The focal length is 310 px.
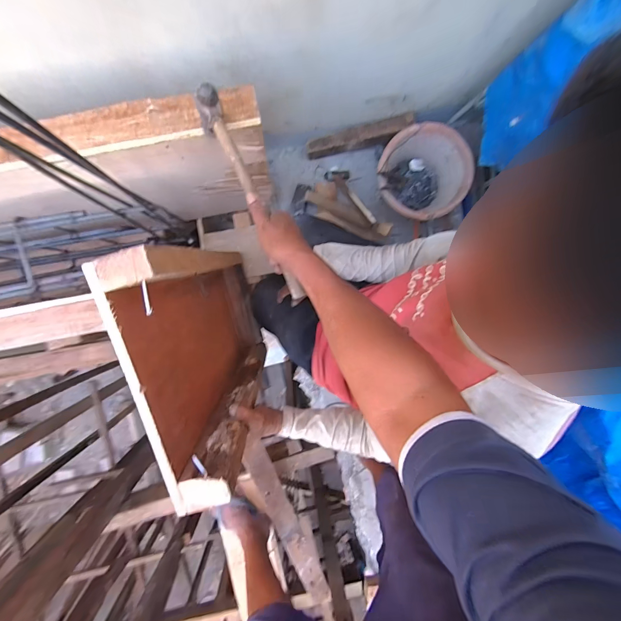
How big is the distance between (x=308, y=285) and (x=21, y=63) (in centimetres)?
61.0

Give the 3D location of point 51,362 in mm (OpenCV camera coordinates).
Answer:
(-790, 158, 936)

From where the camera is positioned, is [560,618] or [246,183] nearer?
[560,618]

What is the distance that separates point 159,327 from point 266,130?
2.048ft

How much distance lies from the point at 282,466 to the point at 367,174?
98.9 cm

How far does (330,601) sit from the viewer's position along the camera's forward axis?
94.5 centimetres

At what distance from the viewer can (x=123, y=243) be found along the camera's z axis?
0.896m

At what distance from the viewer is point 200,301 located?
0.623 m

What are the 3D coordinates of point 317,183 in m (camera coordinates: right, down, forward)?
(0.021, -0.393, 0.950)

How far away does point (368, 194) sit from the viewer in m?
1.007

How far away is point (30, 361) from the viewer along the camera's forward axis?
0.908 m

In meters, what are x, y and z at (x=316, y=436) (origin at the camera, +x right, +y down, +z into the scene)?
(0.012, 0.239, 0.581)

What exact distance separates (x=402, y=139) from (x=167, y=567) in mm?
1727

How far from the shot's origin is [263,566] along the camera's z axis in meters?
0.825

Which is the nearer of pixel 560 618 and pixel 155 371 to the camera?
pixel 560 618

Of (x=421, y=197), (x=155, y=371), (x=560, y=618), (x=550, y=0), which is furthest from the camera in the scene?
(x=421, y=197)

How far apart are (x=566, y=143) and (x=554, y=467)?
2.165 ft

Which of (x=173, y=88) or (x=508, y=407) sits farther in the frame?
(x=173, y=88)

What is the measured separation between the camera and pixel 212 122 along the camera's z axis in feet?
1.485

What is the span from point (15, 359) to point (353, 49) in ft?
3.957

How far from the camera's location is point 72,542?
0.819m

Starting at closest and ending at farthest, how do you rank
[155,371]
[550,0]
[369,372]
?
[369,372]
[155,371]
[550,0]

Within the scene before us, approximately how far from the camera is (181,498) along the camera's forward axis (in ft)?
1.202
